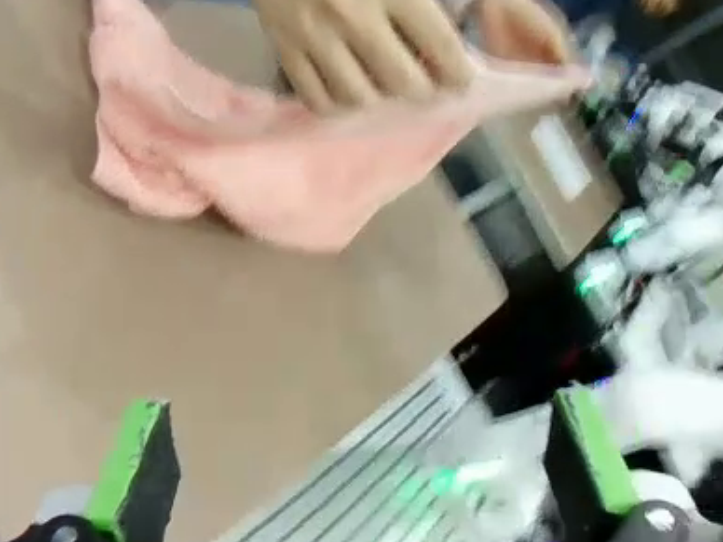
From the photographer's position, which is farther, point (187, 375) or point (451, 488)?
point (451, 488)

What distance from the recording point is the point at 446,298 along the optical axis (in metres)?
1.03

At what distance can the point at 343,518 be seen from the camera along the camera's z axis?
2.825 feet

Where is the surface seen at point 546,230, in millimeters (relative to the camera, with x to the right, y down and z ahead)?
(558, -119, 1982)

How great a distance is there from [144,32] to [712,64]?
4312mm

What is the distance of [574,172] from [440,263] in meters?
1.66

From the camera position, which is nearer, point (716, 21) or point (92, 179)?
point (92, 179)

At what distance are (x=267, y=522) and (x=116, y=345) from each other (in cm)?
32.9

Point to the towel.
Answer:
(256, 149)

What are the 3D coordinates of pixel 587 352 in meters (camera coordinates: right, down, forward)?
(0.716, 0.266, 2.058)

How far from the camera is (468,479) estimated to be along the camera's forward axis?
103.6 centimetres

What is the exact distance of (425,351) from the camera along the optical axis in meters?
0.92

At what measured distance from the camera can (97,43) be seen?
2.123ft

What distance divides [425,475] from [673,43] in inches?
160.97

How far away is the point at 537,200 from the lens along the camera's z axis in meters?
2.00

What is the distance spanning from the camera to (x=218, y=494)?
1.852 ft

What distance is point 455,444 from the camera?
42.39 inches

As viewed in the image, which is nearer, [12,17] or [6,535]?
[6,535]
